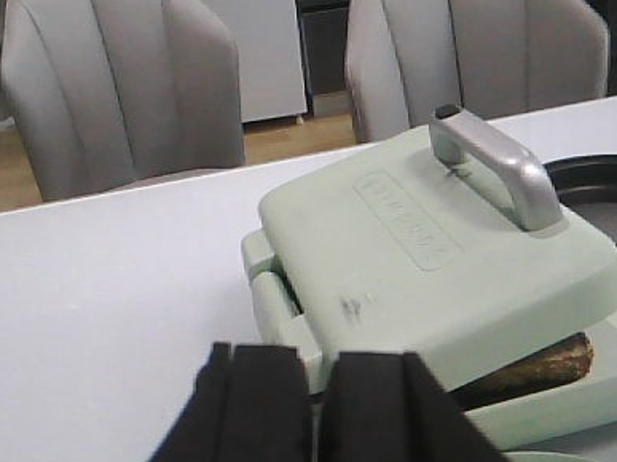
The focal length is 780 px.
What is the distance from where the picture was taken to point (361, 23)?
1.364 metres

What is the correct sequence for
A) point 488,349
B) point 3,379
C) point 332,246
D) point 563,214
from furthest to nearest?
point 3,379
point 332,246
point 563,214
point 488,349

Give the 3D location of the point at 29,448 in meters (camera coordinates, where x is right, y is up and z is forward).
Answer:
(-0.181, -0.141, 0.517)

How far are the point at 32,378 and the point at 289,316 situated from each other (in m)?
0.231

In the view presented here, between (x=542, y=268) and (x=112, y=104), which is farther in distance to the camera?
(x=112, y=104)

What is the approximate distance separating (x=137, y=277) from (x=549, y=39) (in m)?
0.980

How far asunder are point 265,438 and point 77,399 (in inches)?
19.81

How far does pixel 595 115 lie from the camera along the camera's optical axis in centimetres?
97.5

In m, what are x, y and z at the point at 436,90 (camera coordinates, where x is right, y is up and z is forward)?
(0.238, 0.263, 1.448)

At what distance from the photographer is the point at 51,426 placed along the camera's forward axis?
535 millimetres

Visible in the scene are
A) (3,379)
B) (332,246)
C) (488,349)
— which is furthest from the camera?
(3,379)

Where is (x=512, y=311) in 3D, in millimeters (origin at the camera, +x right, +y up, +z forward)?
(103, -41, 395)

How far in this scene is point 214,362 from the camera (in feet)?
0.353

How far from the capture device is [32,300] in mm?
700

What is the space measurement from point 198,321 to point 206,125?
1.167 m

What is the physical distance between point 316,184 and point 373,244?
4.38 inches

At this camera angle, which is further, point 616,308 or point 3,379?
point 3,379

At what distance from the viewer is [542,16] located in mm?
1395

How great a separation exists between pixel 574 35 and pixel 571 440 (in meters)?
1.069

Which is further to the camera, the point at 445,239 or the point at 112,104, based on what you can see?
the point at 112,104

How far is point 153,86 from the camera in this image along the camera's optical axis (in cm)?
173.2

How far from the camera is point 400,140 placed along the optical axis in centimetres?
59.1

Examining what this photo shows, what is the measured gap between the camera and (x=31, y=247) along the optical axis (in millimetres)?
802
